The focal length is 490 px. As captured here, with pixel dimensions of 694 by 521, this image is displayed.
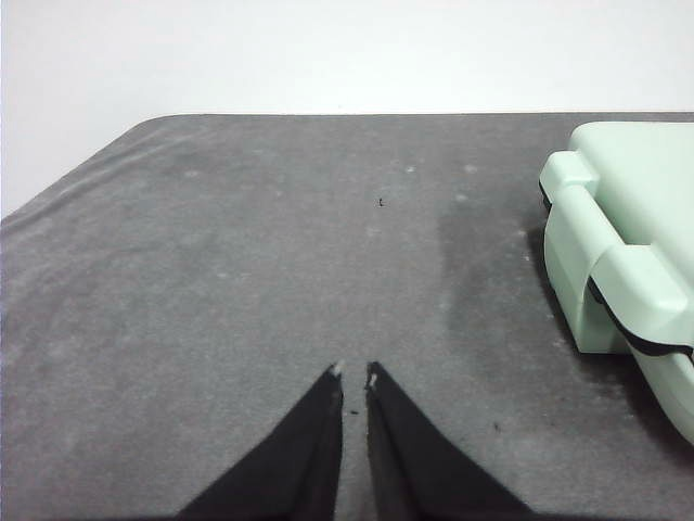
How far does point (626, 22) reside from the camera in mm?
604

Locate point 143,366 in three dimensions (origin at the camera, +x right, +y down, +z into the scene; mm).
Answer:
(-125, 62, 292)

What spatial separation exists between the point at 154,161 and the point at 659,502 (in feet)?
1.804

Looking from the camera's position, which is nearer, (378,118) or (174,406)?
(174,406)

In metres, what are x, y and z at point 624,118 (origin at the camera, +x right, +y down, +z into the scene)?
(0.347, -0.184, 0.639)

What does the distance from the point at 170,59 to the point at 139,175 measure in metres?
0.225

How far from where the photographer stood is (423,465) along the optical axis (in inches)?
3.02

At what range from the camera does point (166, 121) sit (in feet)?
2.287

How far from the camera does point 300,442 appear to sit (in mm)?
84

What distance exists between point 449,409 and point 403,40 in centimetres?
52.0

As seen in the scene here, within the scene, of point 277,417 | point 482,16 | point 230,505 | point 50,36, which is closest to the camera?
point 230,505

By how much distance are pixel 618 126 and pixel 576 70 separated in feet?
1.109

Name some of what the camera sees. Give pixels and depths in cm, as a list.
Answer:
- flat griddle cover (640, 233): 24.9 cm

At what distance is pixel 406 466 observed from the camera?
7.7cm

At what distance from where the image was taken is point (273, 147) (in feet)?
1.949

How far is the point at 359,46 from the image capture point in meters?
0.641

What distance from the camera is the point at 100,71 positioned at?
2.243 ft

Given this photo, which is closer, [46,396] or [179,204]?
[46,396]
